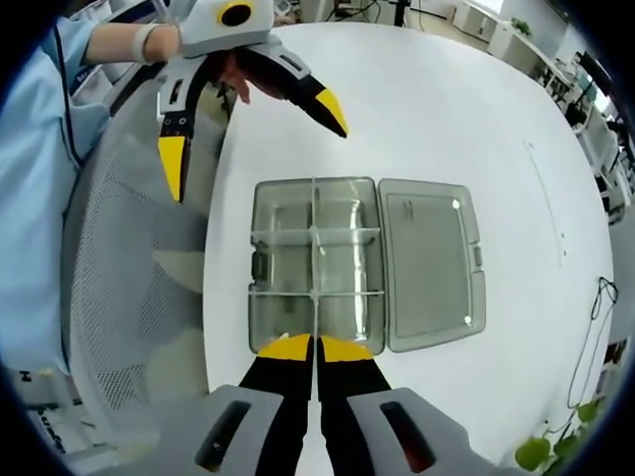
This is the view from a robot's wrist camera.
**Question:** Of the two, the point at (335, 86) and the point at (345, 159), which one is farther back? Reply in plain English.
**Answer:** Given the point at (335, 86) and the point at (345, 159), the farther one from the lens is the point at (335, 86).

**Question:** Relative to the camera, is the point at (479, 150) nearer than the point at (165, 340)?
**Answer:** No

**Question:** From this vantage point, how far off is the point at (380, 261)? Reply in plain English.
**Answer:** The image puts the point at (380, 261) at a depth of 7.3 inches.

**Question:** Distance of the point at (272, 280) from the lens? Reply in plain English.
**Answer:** From the lens, the point at (272, 280) is about 8.7 inches away.

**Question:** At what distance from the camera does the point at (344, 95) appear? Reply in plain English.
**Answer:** The point at (344, 95) is at a depth of 11.3 inches.

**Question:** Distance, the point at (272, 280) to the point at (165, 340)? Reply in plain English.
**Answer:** The straight-line distance between the point at (272, 280) and the point at (165, 340) is 6.8 inches.

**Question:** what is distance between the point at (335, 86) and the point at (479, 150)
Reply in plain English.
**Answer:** As the crow flies, the point at (335, 86) to the point at (479, 150) is 10.1 inches.

